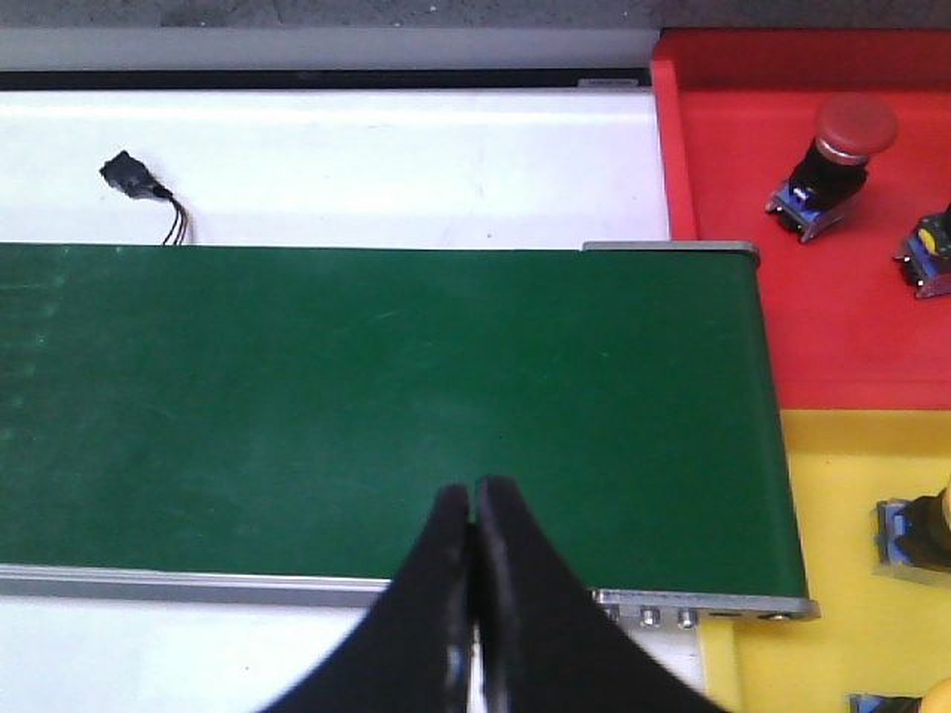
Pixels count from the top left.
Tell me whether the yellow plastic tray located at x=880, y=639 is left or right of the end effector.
right
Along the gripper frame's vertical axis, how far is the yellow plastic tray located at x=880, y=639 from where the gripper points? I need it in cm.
down by 15.2
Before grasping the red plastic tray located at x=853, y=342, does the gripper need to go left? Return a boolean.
False
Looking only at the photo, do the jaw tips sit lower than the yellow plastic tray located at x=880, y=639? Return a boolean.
False
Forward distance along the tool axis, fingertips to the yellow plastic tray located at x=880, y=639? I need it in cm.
14.1
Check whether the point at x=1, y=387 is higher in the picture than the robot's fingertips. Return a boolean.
True
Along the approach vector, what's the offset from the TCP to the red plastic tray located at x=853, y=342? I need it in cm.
24.3
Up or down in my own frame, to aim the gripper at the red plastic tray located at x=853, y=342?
down
